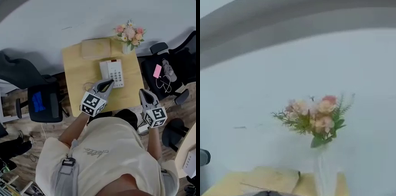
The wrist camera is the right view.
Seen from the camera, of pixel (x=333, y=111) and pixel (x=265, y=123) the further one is pixel (x=265, y=123).
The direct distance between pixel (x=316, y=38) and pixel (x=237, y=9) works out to 347mm.
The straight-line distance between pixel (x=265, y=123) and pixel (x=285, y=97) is 151mm.
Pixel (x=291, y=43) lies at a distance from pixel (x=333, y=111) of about 374mm.
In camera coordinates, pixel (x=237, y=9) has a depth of 506mm.
